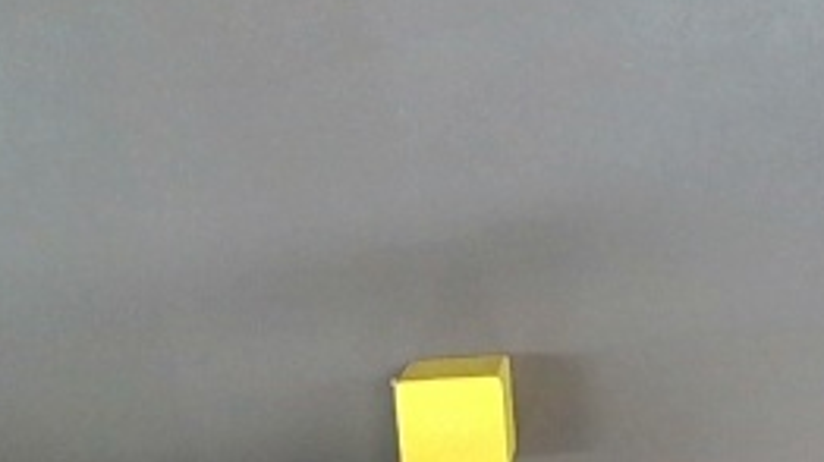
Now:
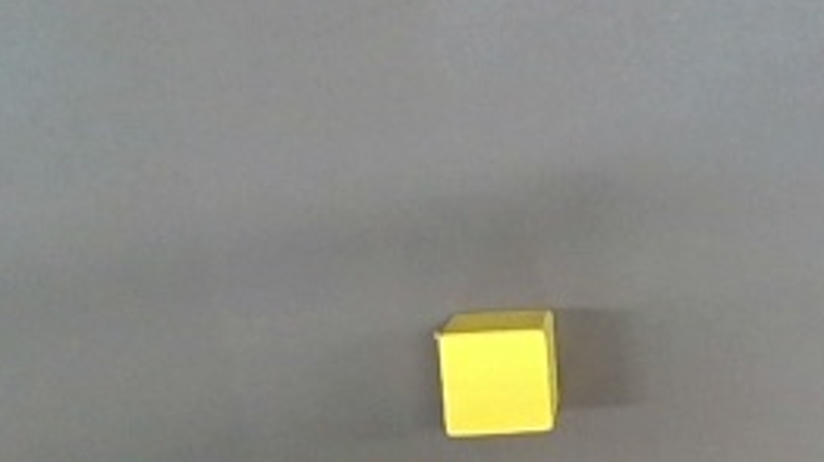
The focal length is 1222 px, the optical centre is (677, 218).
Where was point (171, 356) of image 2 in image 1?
[124, 406]
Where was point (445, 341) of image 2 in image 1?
[401, 388]
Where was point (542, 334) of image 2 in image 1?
[498, 380]
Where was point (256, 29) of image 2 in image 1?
[212, 79]
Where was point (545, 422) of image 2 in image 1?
out of view
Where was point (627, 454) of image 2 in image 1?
out of view
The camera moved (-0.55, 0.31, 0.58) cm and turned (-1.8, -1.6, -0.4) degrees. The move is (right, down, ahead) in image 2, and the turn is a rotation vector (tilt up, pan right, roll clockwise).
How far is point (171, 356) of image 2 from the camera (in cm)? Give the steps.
Same point in image 1: (124, 406)
Lens distortion: small
Corrected for the turn = (124, 406) rotated by (1.8, 1.6, 0.4) degrees = (166, 361)
Disparity in x = 166 - 171 = -5 px, too small to triangulate
Depth ≈ 61.0 cm
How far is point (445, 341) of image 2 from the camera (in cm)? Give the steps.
Same point in image 1: (401, 388)
Lens distortion: small
Corrected for the turn = (401, 388) rotated by (1.8, 1.6, 0.4) degrees = (437, 346)
Disparity in x = 437 - 445 = -8 px, too small to triangulate
Depth ≈ 56.4 cm
